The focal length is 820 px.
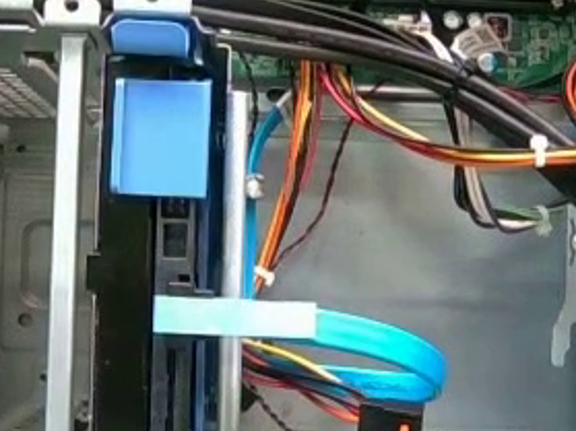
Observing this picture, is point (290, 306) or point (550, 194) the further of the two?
point (550, 194)

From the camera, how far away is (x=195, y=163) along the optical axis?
18.2 centimetres

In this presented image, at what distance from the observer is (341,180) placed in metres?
0.34

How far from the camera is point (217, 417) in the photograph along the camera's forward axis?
7.60 inches

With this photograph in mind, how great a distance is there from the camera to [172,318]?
0.560ft

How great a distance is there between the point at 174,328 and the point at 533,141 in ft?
0.43

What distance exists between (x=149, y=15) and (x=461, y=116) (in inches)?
5.24

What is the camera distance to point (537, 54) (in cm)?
33.6

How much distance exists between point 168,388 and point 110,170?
0.168 ft

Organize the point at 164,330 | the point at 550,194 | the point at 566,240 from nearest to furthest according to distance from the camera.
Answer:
the point at 164,330, the point at 566,240, the point at 550,194

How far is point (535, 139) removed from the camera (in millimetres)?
244

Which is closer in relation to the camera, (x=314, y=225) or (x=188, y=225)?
(x=188, y=225)

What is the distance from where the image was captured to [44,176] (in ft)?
1.09

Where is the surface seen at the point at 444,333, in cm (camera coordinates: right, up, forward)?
(6.6, -5.0, 34.5)

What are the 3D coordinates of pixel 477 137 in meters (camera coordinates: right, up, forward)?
(0.065, 0.027, 0.282)

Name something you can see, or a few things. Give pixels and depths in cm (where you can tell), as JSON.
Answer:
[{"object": "blue flat cable", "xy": [331, 339]}, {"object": "disk", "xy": [122, 328], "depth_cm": 18.3}]

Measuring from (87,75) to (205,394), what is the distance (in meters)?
0.08

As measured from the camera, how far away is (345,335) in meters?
0.17
